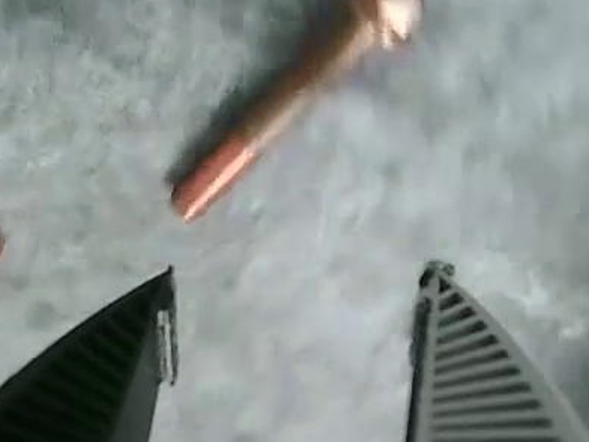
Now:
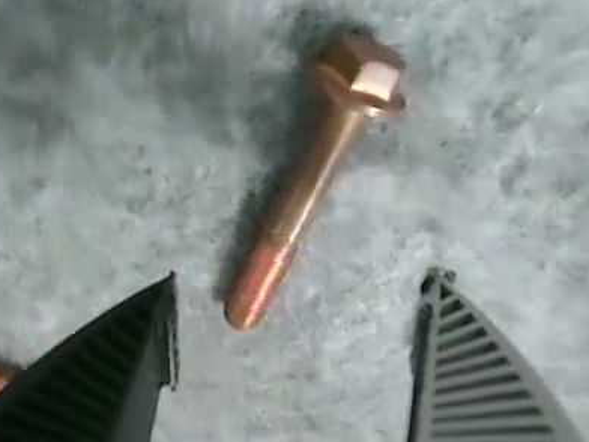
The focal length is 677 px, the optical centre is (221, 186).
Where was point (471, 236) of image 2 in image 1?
[419, 191]
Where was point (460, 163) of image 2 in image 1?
[435, 118]
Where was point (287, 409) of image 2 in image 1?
[195, 310]
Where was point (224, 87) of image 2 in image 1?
out of view
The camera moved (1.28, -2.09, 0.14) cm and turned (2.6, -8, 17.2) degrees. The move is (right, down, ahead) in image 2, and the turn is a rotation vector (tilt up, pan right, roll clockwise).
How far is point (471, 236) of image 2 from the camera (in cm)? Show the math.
Match in image 1: (419, 191)
Lens distortion: small
Without the rotation = (419, 191) rotated by (-2.6, 8, -17.2) degrees = (522, 146)
Parallax in y = 146 - 236 = -90 px
Pixels from centre = 146 - 186 = -40 px
Depth = (focal length · move down - pixels from centre · move ahead) / parallax = (677 · (-2.09) - (-40) · 0.14) / (-90) = (-1414.93 - (-5.6)) / (-90) = -1409.33 / (-90) = 15.7 cm
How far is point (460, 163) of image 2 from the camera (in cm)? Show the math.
Match in image 1: (435, 118)
Lens distortion: small
Without the rotation = (435, 118) rotated by (-2.6, 8, -17.2) degrees = (514, 68)
Parallax in y = 68 - 163 = -95 px
Pixels from centre = 68 - 186 = -118 px
Depth = (focal length · move down - pixels from centre · move ahead) / parallax = (677 · (-2.09) - (-118) · 0.14) / (-95) = (-1414.93 - (-16.52)) / (-95) = -1398.41 / (-95) = 14.7 cm
